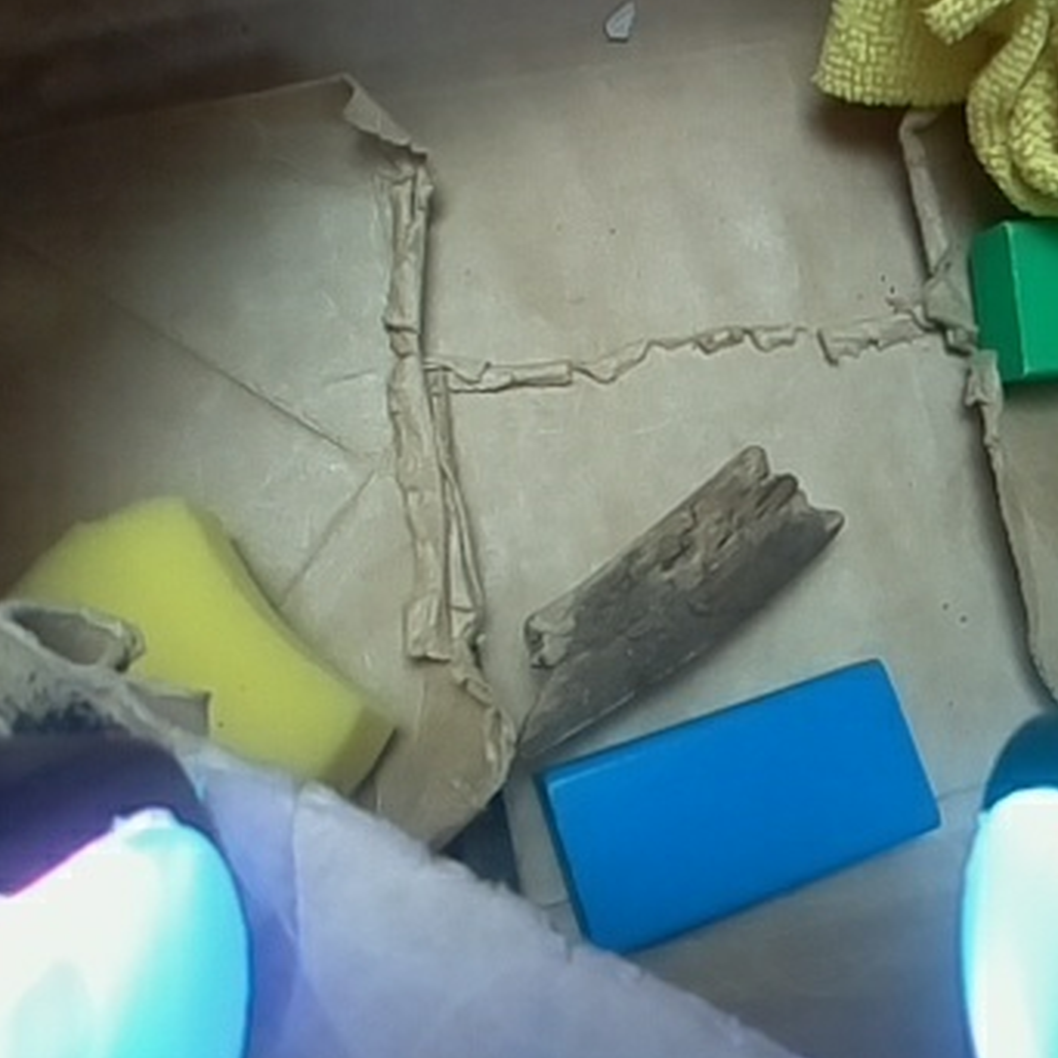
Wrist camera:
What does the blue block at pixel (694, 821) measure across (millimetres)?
I'd estimate 31 millimetres.
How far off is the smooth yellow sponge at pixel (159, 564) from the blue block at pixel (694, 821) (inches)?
They're about 3.7 inches apart.
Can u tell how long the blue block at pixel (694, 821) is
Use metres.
Roughly 0.062 metres at its longest.
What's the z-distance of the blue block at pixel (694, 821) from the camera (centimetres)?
Roughly 16.7 centimetres from the viewpoint.
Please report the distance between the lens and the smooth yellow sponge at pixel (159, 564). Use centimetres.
Roughly 14.7 centimetres.
